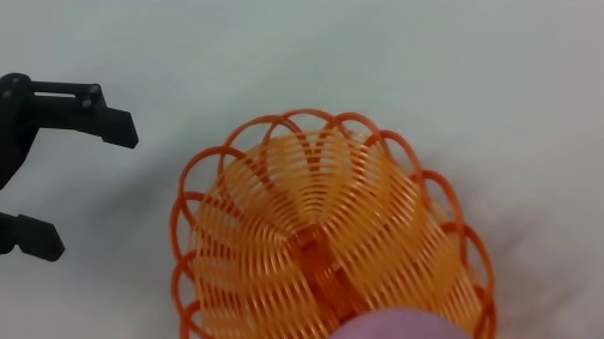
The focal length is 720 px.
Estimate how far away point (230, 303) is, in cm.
32.0
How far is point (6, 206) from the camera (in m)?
0.471
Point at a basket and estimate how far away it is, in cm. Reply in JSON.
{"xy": [314, 232], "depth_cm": 34.4}
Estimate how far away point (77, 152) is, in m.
0.479
